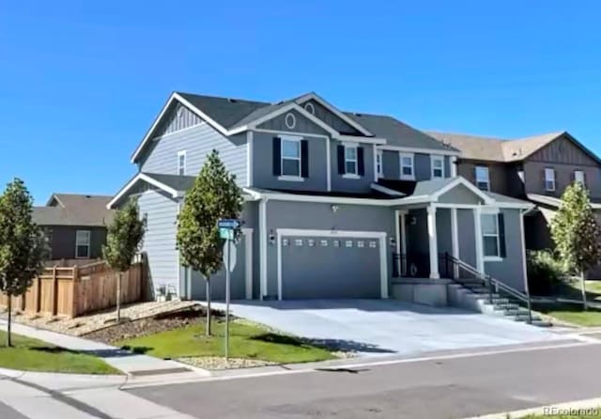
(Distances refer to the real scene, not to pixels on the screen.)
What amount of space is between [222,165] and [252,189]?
618 cm

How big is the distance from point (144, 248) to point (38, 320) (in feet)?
15.4

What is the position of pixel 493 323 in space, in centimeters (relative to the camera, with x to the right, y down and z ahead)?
(648, 383, 2117)

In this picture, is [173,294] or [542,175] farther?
[542,175]

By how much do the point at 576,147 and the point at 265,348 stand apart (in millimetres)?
31746

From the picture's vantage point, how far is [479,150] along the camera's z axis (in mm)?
39250

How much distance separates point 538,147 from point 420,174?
459 inches

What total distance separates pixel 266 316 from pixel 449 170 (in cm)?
1600

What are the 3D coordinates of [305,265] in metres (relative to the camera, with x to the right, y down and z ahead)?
(0.20, 2.13, 24.06)

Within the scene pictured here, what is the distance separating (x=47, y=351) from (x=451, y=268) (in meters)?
16.5

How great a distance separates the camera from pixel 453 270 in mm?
26141

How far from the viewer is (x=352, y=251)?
25.2 m

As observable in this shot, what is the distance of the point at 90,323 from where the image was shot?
20.6m

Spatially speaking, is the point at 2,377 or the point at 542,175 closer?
the point at 2,377

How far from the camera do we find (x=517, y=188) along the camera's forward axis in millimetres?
38250

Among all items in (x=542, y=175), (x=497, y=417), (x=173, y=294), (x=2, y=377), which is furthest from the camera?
(x=542, y=175)

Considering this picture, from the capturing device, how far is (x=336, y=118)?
91.3 ft

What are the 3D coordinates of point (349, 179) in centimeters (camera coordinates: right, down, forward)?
(211, -127, 2698)

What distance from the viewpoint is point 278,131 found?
24922mm

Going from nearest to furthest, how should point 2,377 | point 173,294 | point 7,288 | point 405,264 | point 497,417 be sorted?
1. point 497,417
2. point 2,377
3. point 7,288
4. point 173,294
5. point 405,264

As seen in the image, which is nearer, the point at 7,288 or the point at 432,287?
the point at 7,288

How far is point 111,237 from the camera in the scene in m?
20.6

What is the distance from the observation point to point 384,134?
31.5 metres
